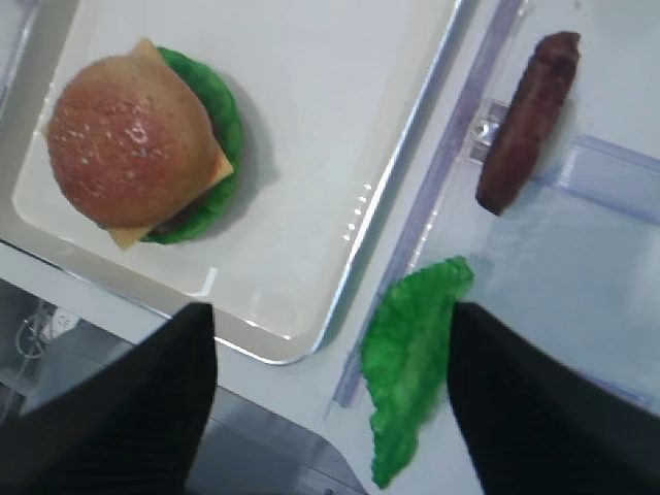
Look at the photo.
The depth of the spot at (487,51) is 0.295 meters.
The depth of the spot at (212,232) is 0.332 meters.
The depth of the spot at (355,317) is 0.315 meters.
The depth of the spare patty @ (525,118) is 0.202 meters.
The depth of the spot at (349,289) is 0.308 meters.
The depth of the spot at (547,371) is 0.086 meters.
